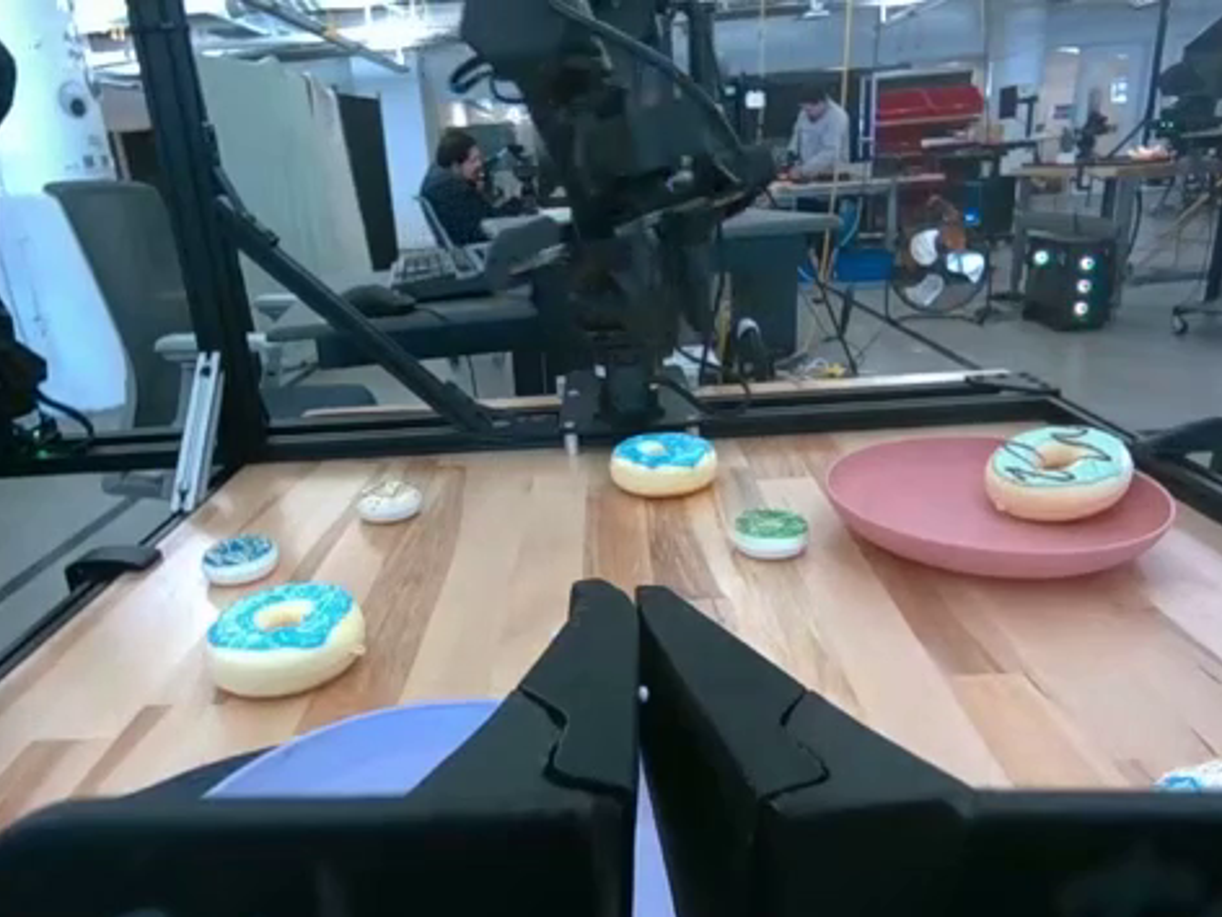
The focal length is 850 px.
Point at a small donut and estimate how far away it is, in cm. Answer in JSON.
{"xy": [661, 462], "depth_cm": 63.0}
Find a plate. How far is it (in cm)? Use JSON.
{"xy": [907, 483], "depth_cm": 58.7}
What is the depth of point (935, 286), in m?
3.924
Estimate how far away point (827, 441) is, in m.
0.718
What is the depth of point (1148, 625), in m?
0.419
